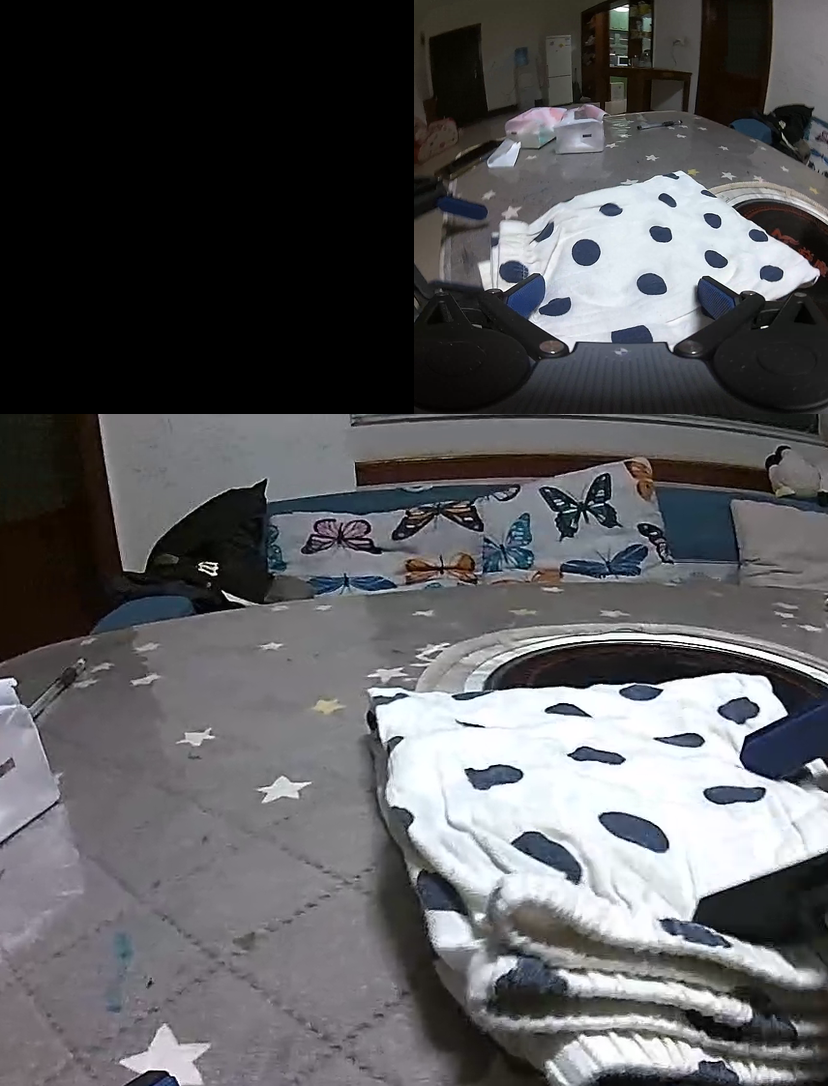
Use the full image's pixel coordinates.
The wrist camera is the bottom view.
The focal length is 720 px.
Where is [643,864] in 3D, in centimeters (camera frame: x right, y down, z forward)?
(6.0, 2.8, 17.9)

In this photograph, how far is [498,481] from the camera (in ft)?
7.632

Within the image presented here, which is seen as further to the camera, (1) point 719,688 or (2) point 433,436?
(2) point 433,436

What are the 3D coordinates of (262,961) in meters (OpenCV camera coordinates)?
(-0.048, 0.065, 0.215)

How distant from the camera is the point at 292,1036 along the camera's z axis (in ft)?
0.605

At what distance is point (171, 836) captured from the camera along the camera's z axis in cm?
29.7

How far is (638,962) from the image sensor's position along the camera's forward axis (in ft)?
0.469

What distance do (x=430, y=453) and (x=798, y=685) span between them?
2457 mm

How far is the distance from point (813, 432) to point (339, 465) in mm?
2276

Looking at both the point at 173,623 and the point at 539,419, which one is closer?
the point at 173,623

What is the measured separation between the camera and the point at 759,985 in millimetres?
140

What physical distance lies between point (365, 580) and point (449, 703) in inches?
69.05

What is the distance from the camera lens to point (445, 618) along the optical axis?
0.608m

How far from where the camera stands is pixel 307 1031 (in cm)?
18.6

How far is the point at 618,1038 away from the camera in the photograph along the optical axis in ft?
0.452

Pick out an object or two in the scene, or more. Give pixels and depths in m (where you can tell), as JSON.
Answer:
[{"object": "table", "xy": [215, 902], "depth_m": 0.248}, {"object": "garment", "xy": [613, 855], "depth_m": 0.183}, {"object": "round burner", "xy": [613, 666]}]

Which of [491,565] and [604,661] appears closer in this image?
[604,661]

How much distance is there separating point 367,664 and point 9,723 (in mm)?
250
